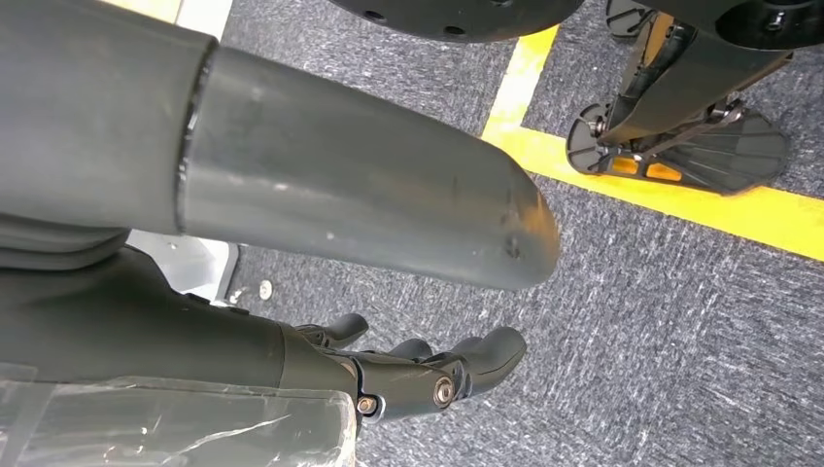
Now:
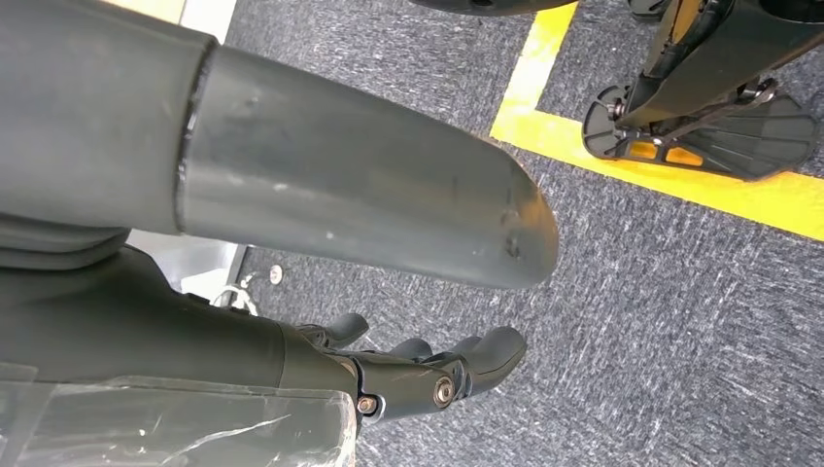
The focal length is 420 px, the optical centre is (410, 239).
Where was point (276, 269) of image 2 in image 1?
[266, 284]
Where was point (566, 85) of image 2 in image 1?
[550, 102]
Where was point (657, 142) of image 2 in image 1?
[637, 158]
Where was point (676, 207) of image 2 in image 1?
[658, 221]
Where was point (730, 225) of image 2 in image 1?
[709, 238]
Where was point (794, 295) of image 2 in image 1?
[771, 305]
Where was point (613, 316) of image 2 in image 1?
[599, 328]
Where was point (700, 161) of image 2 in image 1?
[679, 177]
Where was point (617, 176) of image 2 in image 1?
[600, 191]
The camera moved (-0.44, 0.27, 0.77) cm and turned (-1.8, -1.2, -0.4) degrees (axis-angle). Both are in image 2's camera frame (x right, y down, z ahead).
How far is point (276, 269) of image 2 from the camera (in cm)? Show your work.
In image 1: (266, 284)
Lens distortion: small
With the camera's turn undone = (266, 284) rotated by (1.8, 1.2, 0.4) degrees = (276, 269)
Parallax in x = 276 - 276 = 0 px, too small to triangulate
Depth ≈ 121.8 cm
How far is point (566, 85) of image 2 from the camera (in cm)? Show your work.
In image 1: (550, 102)
Lens distortion: small
With the camera's turn undone = (550, 102) rotated by (1.8, 1.2, 0.4) degrees = (562, 87)
Parallax in x = 562 - 566 = -4 px, too small to triangulate
Depth ≈ 71.9 cm
